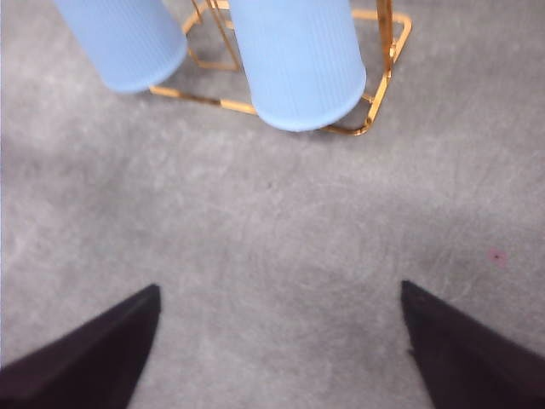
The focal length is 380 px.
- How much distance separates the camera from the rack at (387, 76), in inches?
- It's about 12.2 inches away.
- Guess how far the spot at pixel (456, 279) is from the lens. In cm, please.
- About 23.0 centimeters.
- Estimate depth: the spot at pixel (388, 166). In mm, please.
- I'd estimate 277 millimeters.
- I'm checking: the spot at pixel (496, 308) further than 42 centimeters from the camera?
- No
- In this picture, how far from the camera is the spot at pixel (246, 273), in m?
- I'd estimate 0.266 meters.
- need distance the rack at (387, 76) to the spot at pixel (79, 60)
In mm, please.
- roughly 349 millimeters
